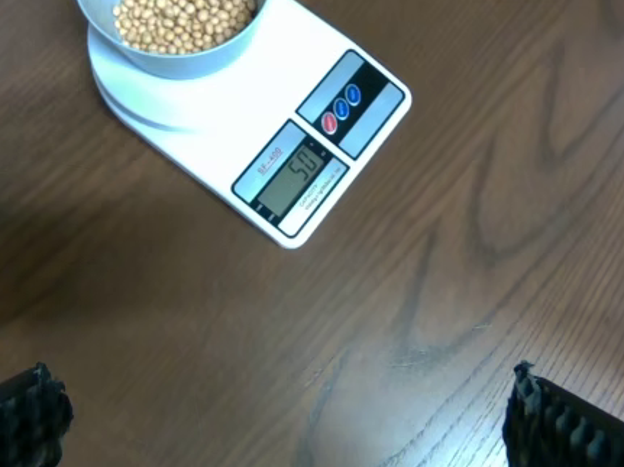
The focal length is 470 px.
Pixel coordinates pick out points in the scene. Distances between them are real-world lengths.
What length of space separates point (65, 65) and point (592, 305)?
0.43 metres

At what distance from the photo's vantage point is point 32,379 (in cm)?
8.5

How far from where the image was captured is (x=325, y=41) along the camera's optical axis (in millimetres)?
349

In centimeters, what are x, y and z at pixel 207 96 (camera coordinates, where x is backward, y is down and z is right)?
(-31.4, -9.3, -7.1)

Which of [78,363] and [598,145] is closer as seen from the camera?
[78,363]

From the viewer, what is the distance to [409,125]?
0.37m

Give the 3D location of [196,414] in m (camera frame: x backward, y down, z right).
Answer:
(-0.302, 0.118, -0.076)

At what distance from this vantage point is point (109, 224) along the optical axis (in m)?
0.32

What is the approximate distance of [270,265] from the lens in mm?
329

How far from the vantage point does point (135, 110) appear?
0.31 meters

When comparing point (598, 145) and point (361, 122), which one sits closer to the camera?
point (361, 122)

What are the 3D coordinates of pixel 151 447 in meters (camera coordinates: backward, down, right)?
(-0.294, 0.137, -0.103)

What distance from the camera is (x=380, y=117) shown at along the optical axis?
0.35 m

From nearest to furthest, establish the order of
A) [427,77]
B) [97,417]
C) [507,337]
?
[97,417], [507,337], [427,77]

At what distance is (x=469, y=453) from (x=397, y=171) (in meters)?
0.20

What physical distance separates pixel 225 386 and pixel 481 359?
0.580 feet

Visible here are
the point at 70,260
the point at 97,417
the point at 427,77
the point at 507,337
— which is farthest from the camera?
the point at 427,77

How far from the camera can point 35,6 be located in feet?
1.17

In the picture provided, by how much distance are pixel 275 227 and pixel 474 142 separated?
171 millimetres

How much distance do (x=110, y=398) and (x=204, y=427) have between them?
6.4 centimetres

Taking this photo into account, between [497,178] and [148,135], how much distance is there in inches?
10.17

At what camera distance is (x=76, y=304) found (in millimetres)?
309

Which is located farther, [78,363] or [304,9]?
[304,9]
